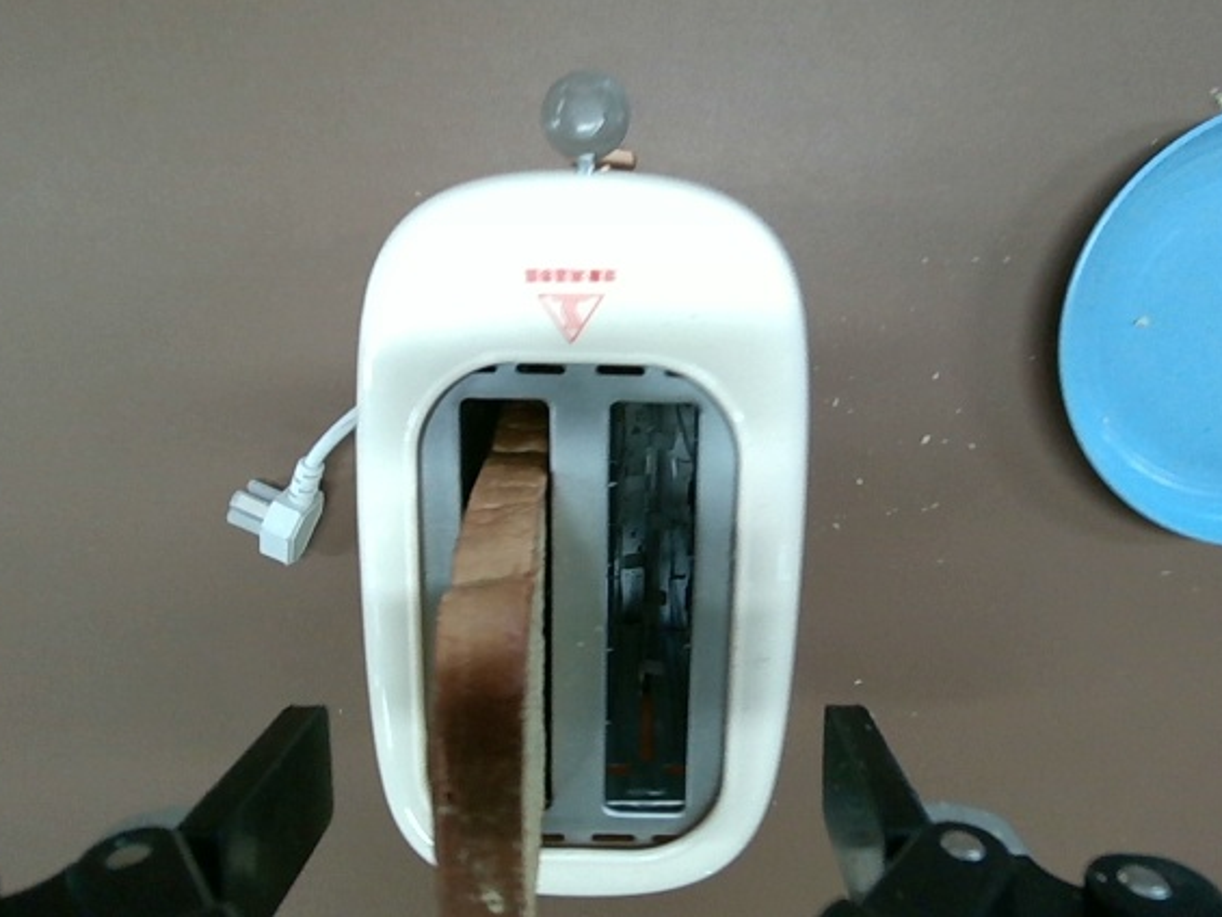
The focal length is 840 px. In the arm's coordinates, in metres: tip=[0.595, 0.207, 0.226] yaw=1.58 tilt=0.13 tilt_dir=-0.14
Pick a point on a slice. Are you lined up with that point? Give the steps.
Slice: at (498, 595)
Going straight down, the gripper lands at: (601, 563)
Error right in the image: about -0.019 m
Error up in the image: about 0.018 m (measured parallel to the ground, though from here the point appears below the landing spot)
Image right, in the arm's axes = (cos(yaw), sin(yaw)) = (cos(1.58), sin(1.58)) = (-0.009, 1.000)
Image up, in the arm's axes = (-sin(yaw), cos(yaw)) = (-1.000, -0.009)
Move = error right * image right + error up * image up = -0.019 * (-0.009, 1.000) + 0.018 * (-1.000, -0.009) = (-0.018, -0.019) m
Goal = tip + move = (0.595, 0.207) + (-0.018, -0.019) = (0.577, 0.188) m
Distance to move = sqrt((-0.018)^2 + (-0.019)^2) = 0.026 m
Lined up (within 0.02 m)? 0.026 >= 0.02, so no
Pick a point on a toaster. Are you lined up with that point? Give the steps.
Toaster: at (582, 249)
Going straight down, the gripper lands at: (601, 563)
Error right in the image: about -0.002 m
Error up in the image: about 0.089 m
Image right, in the arm's axes = (cos(yaw), sin(yaw)) = (cos(1.58), sin(1.58)) = (-0.009, 1.000)
Image up, in the arm's axes = (-sin(yaw), cos(yaw)) = (-1.000, -0.009)
Move = error right * image right + error up * image up = -0.002 * (-0.009, 1.000) + 0.089 * (-1.000, -0.009) = (-0.089, -0.003) m
Goal = tip + move = (0.595, 0.207) + (-0.089, -0.003) = (0.506, 0.204) m
Distance to move = sqrt((-0.089)^2 + (-0.003)^2) = 0.089 m
Lined up (within 0.02 m)? 0.089 >= 0.02, so no
